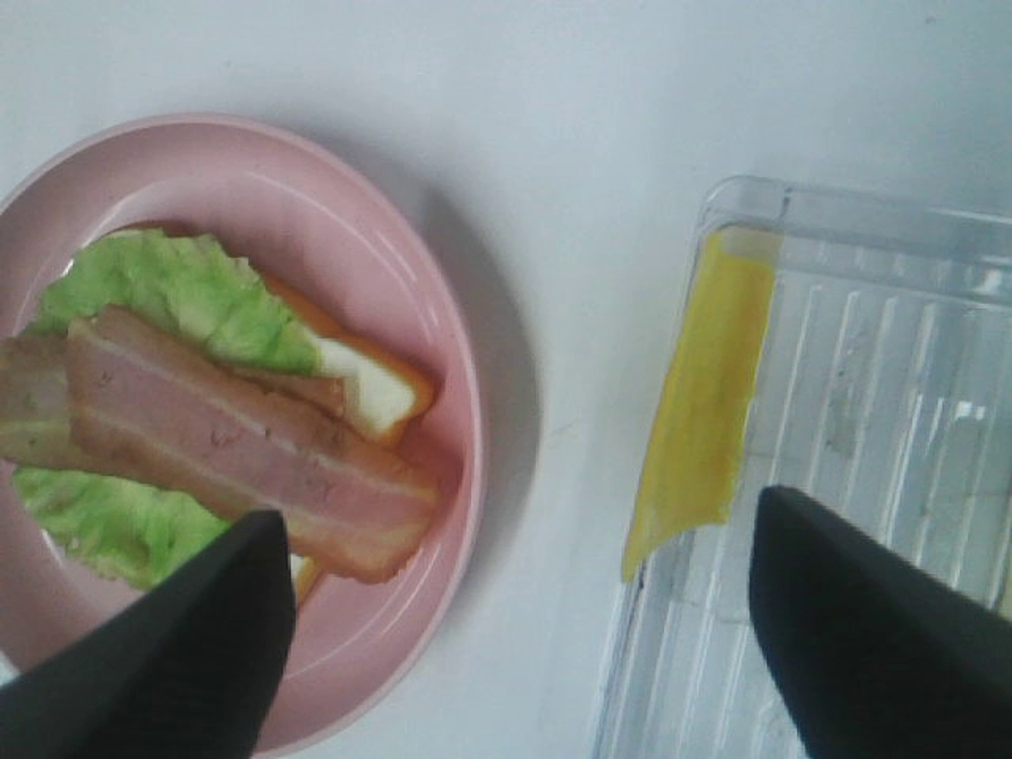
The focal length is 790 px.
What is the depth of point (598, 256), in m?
0.263
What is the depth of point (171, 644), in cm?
8.3
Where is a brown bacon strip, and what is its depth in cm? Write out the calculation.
Position in the image: (166, 419)
Edge pixels: (66, 366), (418, 547)
Size in pixels = sqrt((418 - 66)**2 + (547 - 366)**2) = 396 px
Physical size ~ 12.8 cm
Depth = focal length * physical size / size in pixels = 790 * 12.8 / 396 = 25.5 cm
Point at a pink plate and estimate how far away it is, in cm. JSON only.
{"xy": [286, 206], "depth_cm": 27.7}
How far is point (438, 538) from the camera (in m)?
0.260
